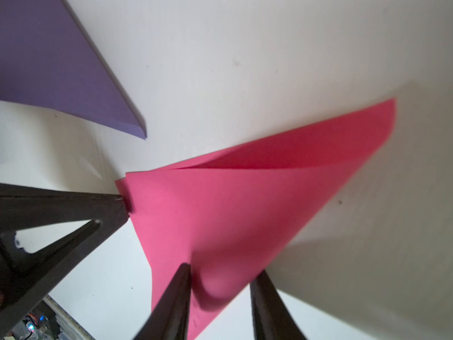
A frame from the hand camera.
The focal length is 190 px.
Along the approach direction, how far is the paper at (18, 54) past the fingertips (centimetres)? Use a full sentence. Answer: Along the tool axis, the paper at (18, 54) sits beyond the tool tip by 4.7 cm.
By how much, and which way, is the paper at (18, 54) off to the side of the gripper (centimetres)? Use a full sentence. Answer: The arm's lateral step to align the jaws with the paper at (18, 54) is 10.3 cm left.
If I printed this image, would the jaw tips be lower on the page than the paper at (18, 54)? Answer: Yes.
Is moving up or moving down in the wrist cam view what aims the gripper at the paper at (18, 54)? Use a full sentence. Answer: To face the paper at (18, 54) head-on, the arm should shift in its camera frame up.
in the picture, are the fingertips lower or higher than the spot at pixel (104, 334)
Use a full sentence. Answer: In the picture, the fingertips appear higher than the spot at pixel (104, 334).
